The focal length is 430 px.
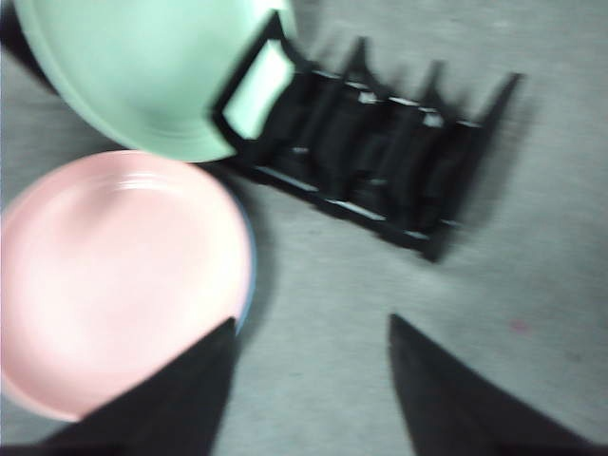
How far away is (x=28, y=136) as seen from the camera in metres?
0.408

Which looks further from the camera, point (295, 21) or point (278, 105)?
point (295, 21)

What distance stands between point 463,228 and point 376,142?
9.6cm

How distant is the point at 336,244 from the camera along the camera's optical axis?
1.096 feet

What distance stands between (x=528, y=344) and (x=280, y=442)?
0.593 ft

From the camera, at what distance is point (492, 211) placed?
326 mm

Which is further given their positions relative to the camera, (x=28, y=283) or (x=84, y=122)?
(x=84, y=122)

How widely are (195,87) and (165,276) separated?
15.1 centimetres

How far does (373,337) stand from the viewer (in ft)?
1.007

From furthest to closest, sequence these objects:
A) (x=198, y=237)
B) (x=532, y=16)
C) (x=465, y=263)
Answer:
1. (x=532, y=16)
2. (x=198, y=237)
3. (x=465, y=263)

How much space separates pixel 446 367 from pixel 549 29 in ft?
1.293

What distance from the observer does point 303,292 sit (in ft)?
1.066

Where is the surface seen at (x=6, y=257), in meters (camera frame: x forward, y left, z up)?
(0.335, 0.238, -0.024)

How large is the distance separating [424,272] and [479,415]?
0.827ft

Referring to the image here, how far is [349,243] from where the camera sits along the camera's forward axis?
13.11 inches

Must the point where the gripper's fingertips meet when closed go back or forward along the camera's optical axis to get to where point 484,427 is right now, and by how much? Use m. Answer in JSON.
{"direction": "back", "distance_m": 0.054}

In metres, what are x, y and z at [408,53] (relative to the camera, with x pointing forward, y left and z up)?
(0.386, -0.087, 0.155)

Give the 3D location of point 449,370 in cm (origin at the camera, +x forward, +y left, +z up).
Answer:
(8.7, -2.8, -2.9)

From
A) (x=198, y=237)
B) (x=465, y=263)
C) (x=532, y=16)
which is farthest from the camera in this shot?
(x=532, y=16)

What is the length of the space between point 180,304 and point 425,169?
211 millimetres

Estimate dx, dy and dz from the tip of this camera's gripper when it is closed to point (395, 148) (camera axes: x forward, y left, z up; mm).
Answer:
(146, -52, 79)

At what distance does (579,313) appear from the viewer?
0.964ft

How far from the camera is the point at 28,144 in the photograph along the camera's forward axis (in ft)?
1.327

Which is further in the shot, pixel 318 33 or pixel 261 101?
pixel 318 33

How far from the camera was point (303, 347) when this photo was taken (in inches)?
12.26

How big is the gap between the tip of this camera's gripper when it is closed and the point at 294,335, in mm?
199

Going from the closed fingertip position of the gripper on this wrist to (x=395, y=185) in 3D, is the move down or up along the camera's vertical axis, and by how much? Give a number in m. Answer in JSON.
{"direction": "up", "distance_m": 0.059}
